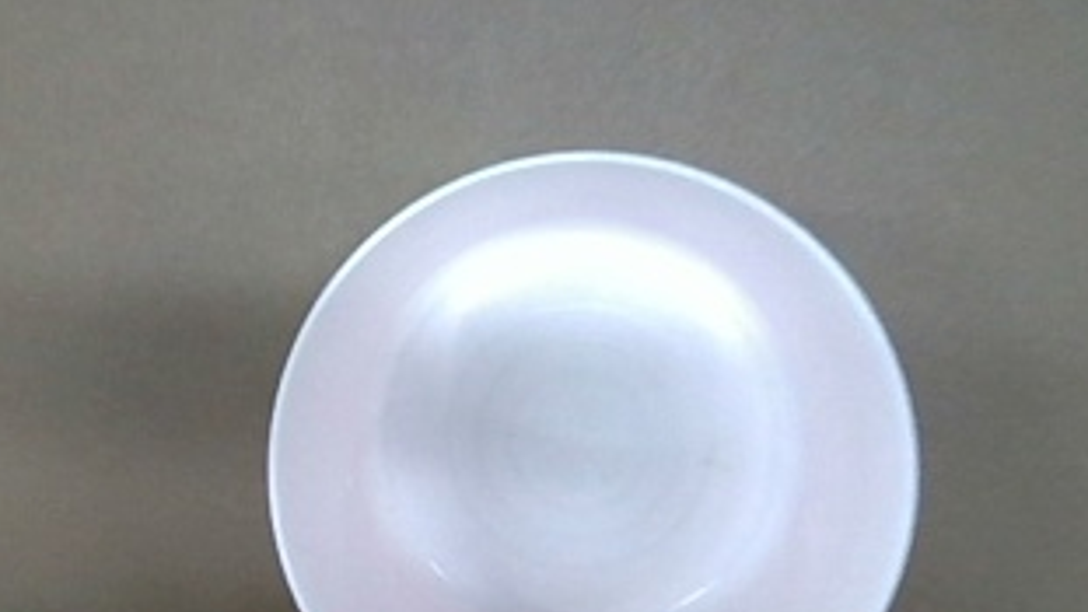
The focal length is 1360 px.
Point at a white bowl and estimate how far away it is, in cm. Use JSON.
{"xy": [592, 431], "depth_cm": 30.1}
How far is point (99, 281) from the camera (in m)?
0.312
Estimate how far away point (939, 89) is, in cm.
29.1
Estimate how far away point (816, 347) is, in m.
0.279
